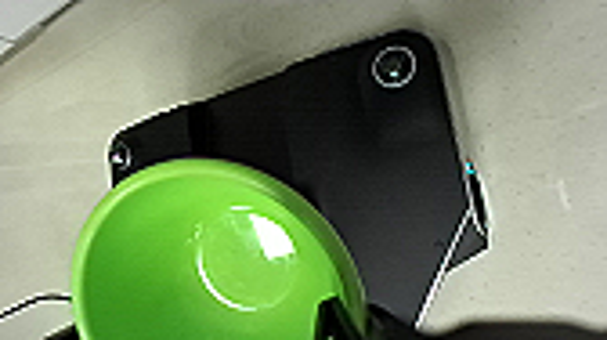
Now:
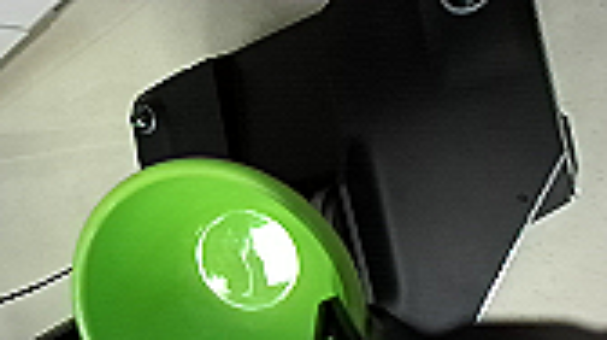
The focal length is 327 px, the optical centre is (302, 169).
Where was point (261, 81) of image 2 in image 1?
[230, 127]
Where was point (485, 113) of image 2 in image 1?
[409, 170]
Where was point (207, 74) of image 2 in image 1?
[182, 119]
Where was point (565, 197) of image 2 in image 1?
[478, 246]
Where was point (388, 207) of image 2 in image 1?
hidden
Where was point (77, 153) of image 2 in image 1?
[55, 179]
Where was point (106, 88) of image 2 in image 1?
[90, 118]
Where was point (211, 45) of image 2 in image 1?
[192, 86]
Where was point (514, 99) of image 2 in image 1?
[431, 160]
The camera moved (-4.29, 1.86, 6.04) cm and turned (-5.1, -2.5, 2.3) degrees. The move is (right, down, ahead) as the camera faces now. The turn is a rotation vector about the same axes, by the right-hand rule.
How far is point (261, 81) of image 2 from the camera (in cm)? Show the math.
Same point in image 1: (230, 127)
Lens distortion: small
With the camera's turn undone = (230, 127) rotated by (5.1, 2.5, -2.3) degrees = (242, 100)
Shift in x = 242 - 261 = -19 px
Pixels from centre = 242 - 302 = -60 px
Depth = (focal length · move right - pixels from centre · move ahead) / shift = (327 · (-4.29) - (-60) · 6.04) / (-19) = (-1402.83 - (-362.4)) / (-19) = -1040.43 / (-19) = 54.8 cm
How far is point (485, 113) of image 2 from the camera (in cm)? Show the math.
Same point in image 1: (409, 170)
Lens distortion: small
With the camera's turn undone = (409, 170) rotated by (5.1, 2.5, -2.3) degrees = (425, 136)
Shift in x = 425 - 485 = -60 px
Pixels from centre = 425 - 302 = 123 px
Depth = (focal length · move right - pixels from centre · move ahead) / shift = (327 · (-4.29) - 123 · 6.04) / (-60) = (-1402.83 - 742.92) / (-60) = -2145.75 / (-60) = 35.8 cm
